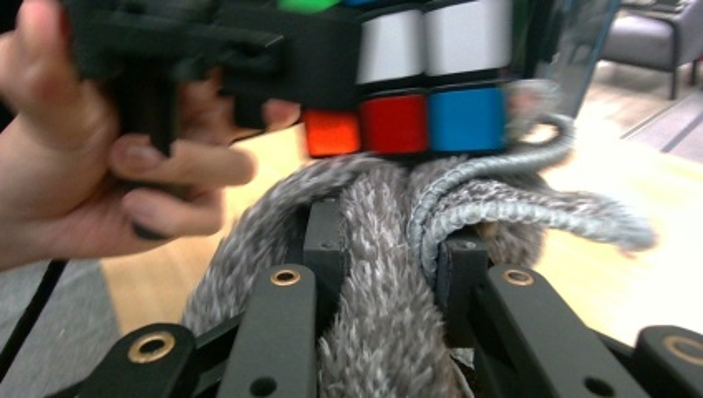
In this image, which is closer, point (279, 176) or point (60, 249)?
point (60, 249)

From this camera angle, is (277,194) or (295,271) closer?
(295,271)

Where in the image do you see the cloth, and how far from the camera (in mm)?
[382, 274], 74 mm

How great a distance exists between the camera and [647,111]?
7.412 ft

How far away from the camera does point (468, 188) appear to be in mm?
83

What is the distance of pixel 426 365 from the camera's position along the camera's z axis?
6.7cm

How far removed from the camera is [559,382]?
47 mm

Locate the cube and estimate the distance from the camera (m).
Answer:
(407, 83), 0.091 m

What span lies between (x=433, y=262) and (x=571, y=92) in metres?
1.966

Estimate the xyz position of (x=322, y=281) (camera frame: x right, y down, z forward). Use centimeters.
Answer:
(-0.6, 1.7, 7.5)

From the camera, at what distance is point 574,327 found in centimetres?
5.7

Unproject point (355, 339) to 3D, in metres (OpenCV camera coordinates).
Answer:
(0.001, 0.026, 0.068)

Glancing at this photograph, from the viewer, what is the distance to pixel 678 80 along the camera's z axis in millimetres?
2730

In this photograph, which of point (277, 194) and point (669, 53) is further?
point (669, 53)

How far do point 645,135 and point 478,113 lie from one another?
2467 millimetres

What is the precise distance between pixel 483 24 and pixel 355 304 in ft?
0.223

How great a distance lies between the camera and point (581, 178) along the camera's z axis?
40.1 cm

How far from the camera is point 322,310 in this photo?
0.246 ft
